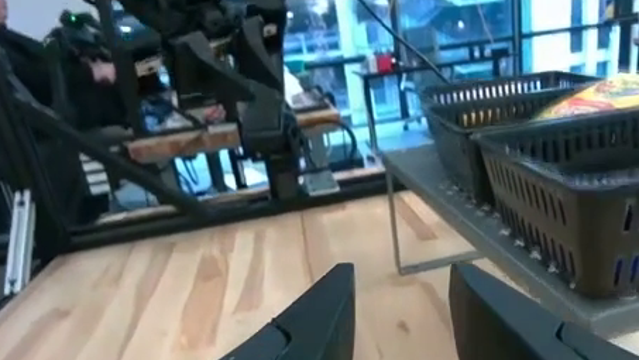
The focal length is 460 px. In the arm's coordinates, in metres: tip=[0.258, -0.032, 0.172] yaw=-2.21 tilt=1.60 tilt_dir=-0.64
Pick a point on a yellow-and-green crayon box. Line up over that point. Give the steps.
Yellow-and-green crayon box: pixel (625, 93)
Going straight down, the gripper lands: below the picture
Offset right in the picture: about 0.159 m
Offset up in the picture: about 0.212 m
Picture right, in the arm's axes = (cos(yaw), sin(yaw)) = (cos(-2.21), sin(-2.21)) = (-0.597, -0.803)
Picture up, in the arm's axes = (-sin(yaw), cos(yaw)) = (0.803, -0.597)
Move = offset right * picture right + offset up * picture up = 0.159 * (-0.597, -0.803) + 0.212 * (0.803, -0.597) = (0.075, -0.254) m
New position = tip + move = (0.258, -0.032) + (0.075, -0.254) = (0.333, -0.286) m
Length of the move = sqrt(0.075^2 + (-0.254)^2) = 0.265 m
Lined up before moving (within 0.02 m)? 0.265 >= 0.02, so no
